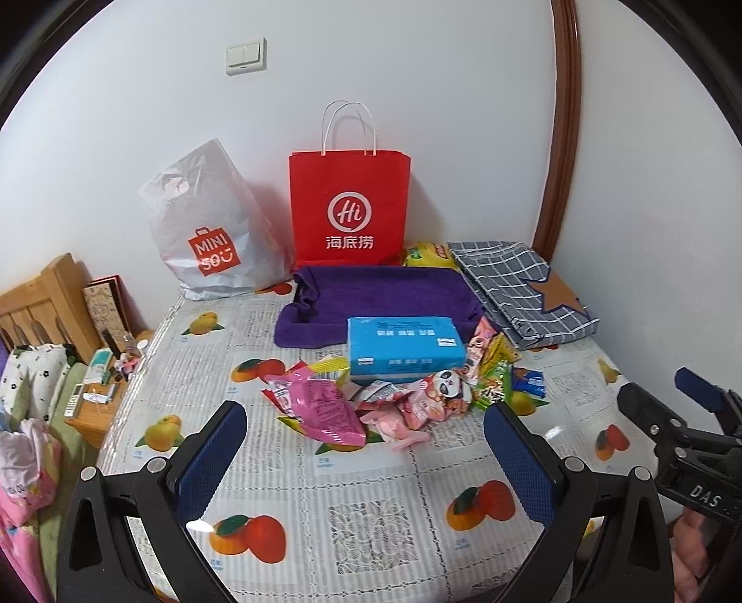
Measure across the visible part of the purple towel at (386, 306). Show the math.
Real size ≈ 34.6 cm
Opposite edges: (283, 308), (482, 306)
Apparent size = √((482 − 283)² + (308 − 306)²) = 199 px
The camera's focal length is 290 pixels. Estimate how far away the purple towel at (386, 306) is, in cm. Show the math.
Depth = focal length × real size / apparent size = 290 × 34.6 / 199 = 50.4 cm
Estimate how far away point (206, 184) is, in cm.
38.1
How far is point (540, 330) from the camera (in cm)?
44.1
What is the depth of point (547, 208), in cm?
65.0
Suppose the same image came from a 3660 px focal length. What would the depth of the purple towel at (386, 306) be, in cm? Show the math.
Depth = focal length × real size / apparent size = 3660 × 34.6 / 199 = 636.4 cm
